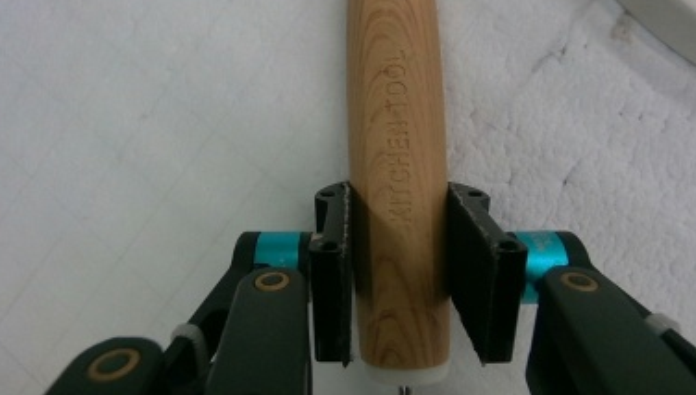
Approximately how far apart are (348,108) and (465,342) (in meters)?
0.069

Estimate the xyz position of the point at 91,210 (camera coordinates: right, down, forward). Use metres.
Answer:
(-0.078, 0.004, 0.124)

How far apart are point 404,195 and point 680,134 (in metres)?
0.074

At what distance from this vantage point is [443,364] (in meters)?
0.084

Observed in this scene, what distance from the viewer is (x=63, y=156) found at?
0.125 m

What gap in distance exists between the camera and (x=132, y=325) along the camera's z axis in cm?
12.2

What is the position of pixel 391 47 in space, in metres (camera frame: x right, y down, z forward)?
(0.011, -0.036, 0.097)

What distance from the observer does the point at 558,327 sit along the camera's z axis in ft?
0.199

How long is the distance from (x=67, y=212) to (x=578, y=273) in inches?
5.47

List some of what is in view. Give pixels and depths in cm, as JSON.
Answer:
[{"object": "handle", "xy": [400, 119], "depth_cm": 9.6}]

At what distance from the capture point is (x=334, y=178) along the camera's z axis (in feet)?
0.366

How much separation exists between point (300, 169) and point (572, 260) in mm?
70

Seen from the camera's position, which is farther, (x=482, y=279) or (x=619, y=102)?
(x=619, y=102)

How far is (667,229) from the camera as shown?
0.098m

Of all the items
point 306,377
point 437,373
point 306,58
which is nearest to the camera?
point 306,377

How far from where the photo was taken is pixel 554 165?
4.03 inches

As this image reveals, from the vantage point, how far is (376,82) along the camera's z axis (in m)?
0.097

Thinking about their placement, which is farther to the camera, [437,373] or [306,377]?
[437,373]
